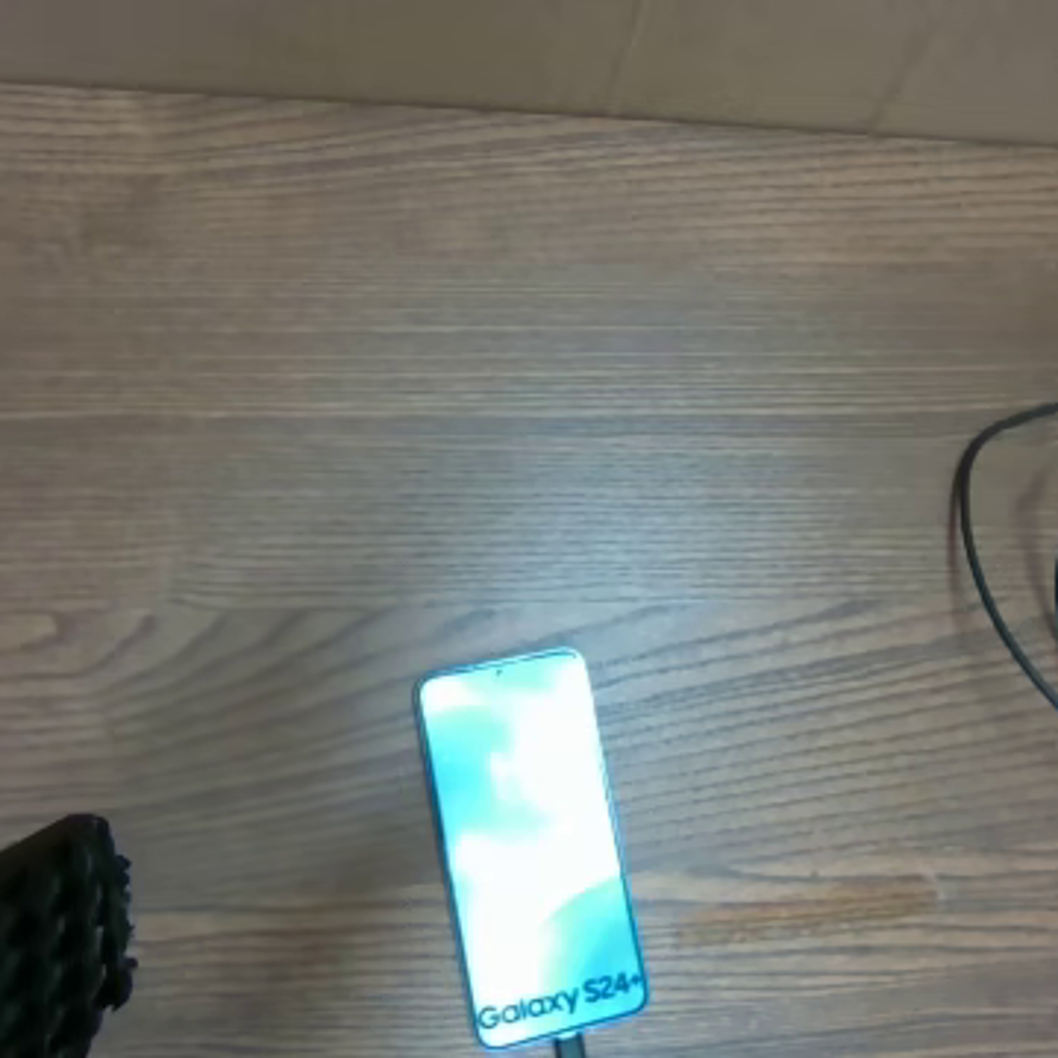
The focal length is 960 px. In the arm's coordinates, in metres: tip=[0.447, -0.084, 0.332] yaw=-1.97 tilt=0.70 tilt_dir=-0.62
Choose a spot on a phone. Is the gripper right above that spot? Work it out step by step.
Phone: pixel (509, 715)
Going straight down, the gripper lands at: (439, 773)
Offset right in the picture ≈ 0.029 m
Offset up in the picture ≈ 0.025 m
Picture right, in the arm's axes = (cos(yaw), sin(yaw)) = (cos(-1.97), sin(-1.97)) = (-0.389, -0.921)
Picture up, in the arm's axes = (-sin(yaw), cos(yaw)) = (0.921, -0.389)
Move = offset right · picture right + offset up · picture up = 0.029 · (-0.389, -0.921) + 0.025 · (0.921, -0.389) = (0.012, -0.036) m
Goal = tip + move = (0.447, -0.084) + (0.012, -0.036) = (0.459, -0.120) m
Distance to move = √(0.012² + (-0.036)²) = 0.038 m
Lined up (within 0.02 m)? 0.038 ≥ 0.02, so no
